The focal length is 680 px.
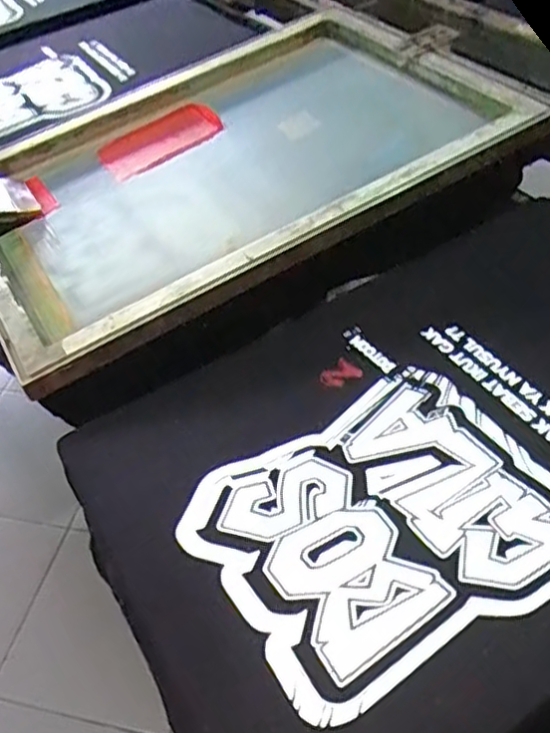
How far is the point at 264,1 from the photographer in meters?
1.25

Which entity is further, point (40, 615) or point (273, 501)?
point (40, 615)

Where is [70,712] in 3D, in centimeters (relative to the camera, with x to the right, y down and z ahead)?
(-42.2, 71.4, 137.3)

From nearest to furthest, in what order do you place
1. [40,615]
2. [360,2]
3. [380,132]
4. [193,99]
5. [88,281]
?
1. [88,281]
2. [380,132]
3. [193,99]
4. [360,2]
5. [40,615]

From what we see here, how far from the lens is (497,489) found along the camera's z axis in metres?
0.53

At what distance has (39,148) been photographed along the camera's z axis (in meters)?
0.94

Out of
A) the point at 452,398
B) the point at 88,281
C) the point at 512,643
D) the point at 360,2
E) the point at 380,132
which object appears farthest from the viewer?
the point at 360,2

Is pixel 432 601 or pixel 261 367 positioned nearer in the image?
pixel 432 601

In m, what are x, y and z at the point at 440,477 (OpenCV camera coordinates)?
(0.134, 0.090, 0.547)

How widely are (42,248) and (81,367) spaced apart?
0.724 ft

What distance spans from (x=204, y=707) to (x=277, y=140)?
0.66 meters

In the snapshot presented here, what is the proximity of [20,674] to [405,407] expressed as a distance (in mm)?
1209

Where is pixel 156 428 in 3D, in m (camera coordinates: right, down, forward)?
(-0.106, 0.056, 0.607)

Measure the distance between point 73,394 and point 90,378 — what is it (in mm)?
23

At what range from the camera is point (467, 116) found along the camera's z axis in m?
0.82

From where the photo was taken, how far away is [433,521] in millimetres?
520

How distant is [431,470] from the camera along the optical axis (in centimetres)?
55.4

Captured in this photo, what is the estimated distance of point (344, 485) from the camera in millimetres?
553

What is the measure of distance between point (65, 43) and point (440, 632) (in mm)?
1185

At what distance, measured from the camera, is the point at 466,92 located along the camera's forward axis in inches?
33.25

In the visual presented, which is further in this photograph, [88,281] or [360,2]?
[360,2]

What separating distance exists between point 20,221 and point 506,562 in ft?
2.23

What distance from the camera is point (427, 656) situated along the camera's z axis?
45.3 centimetres
